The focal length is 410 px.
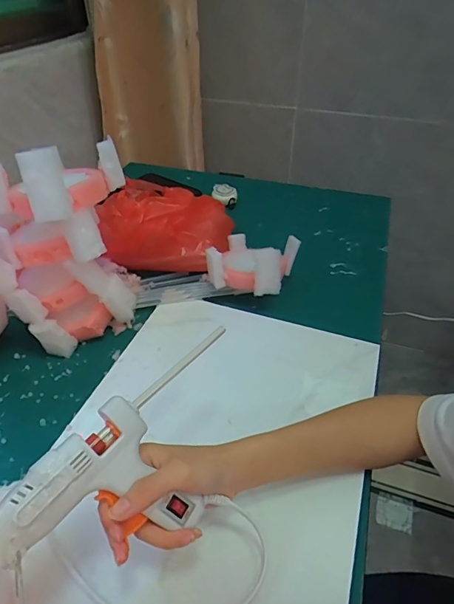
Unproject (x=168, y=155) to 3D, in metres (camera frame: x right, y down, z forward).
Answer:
(-0.150, -0.375, 1.057)

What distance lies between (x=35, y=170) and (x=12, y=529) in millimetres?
298

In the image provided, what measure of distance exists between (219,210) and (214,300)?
178mm

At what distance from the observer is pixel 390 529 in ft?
3.463

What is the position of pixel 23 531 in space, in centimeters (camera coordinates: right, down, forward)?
(-12.1, 13.6, 24.5)

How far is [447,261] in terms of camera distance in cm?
122.5

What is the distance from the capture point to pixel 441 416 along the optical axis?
36.2cm

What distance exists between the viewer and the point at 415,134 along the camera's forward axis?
1.079 m

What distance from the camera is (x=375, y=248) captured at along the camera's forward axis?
0.700 meters

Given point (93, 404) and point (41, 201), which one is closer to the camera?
point (41, 201)

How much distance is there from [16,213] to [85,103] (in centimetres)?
60.1

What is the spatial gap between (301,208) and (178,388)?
496 mm

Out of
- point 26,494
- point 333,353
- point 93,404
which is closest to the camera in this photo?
point 26,494

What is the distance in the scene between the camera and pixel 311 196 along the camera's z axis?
83.6 centimetres

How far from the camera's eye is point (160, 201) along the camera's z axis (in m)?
0.575

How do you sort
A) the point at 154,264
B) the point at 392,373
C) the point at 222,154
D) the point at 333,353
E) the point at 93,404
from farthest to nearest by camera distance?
the point at 392,373
the point at 222,154
the point at 154,264
the point at 333,353
the point at 93,404

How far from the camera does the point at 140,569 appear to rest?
0.335 meters

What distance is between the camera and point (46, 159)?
0.390 metres

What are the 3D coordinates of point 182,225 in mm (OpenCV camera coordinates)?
(-64, -110, 595)

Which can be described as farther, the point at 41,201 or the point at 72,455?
the point at 41,201

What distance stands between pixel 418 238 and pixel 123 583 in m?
1.155

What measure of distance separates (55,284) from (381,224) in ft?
1.850
